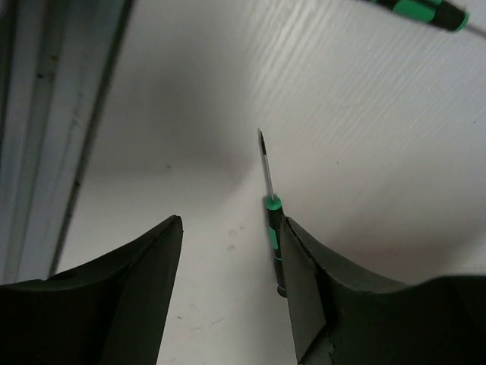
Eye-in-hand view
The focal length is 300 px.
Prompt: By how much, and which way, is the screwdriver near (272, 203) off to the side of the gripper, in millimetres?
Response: Something like 25 mm right.

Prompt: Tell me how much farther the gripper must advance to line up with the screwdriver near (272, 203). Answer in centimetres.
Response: Close to 3.1 cm.

